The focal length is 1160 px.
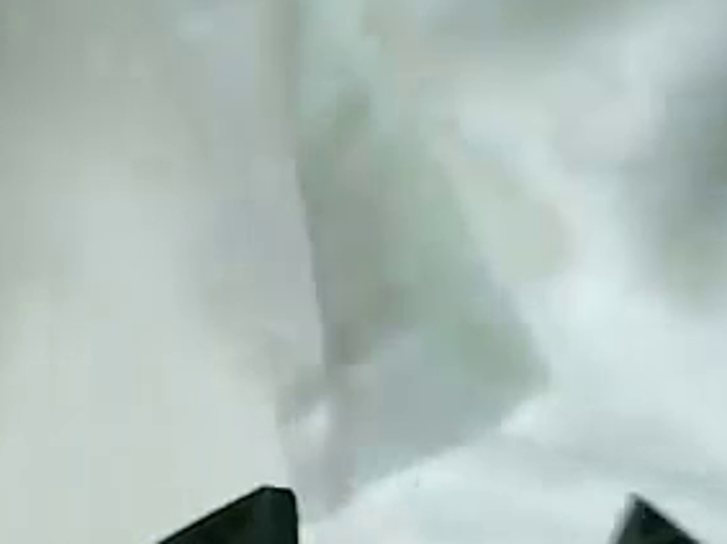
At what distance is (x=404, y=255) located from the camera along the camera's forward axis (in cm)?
17.4

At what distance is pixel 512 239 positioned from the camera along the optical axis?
0.170 m

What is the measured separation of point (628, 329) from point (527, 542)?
0.044 metres

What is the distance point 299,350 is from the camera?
18.6cm

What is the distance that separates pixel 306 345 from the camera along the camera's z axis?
0.606 ft

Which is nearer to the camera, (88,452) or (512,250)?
(512,250)

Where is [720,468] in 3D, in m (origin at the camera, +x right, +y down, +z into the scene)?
(0.056, 0.031, 0.180)

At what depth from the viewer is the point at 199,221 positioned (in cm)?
17.9

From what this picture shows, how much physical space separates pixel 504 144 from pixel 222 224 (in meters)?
0.045

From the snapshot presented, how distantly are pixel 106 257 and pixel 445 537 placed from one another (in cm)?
7.4

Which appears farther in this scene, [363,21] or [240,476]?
[240,476]

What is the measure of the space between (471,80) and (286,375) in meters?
0.058

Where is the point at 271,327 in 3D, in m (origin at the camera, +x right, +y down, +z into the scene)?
(-0.015, 0.009, 0.185)

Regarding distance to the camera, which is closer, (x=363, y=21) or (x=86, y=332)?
(x=363, y=21)

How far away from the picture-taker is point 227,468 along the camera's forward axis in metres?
0.199

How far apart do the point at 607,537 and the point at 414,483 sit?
1.30 inches

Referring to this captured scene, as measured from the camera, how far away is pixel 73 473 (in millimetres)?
206

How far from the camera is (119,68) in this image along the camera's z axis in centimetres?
17.1

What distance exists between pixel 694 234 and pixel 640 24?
0.101 ft

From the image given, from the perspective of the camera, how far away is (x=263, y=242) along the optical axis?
0.178 meters

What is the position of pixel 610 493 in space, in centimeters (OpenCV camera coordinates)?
(4.0, 3.6, 18.6)
